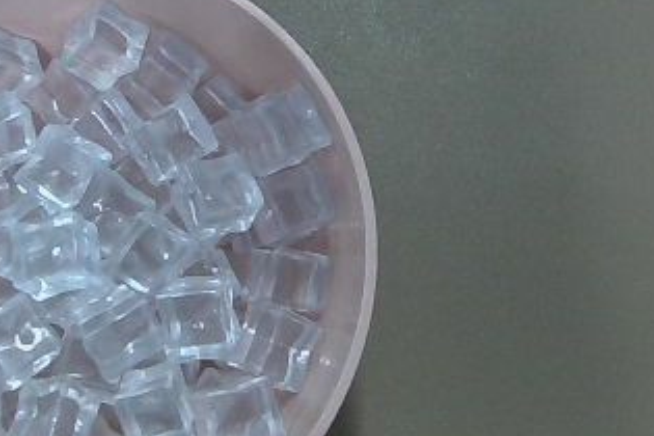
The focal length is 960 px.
How much is the width of the ice at (106, 40)?
Answer:
26 mm or so.
How far into the scene is the ice at (106, 40), counting from the camera?
Answer:
About 343 mm from the camera.
